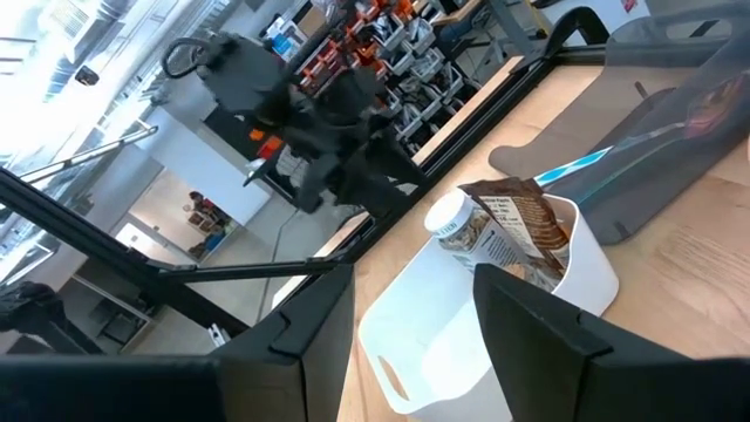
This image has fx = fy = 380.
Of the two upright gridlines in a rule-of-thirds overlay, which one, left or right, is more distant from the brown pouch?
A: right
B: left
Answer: B
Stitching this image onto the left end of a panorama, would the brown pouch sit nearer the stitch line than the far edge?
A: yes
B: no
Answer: A
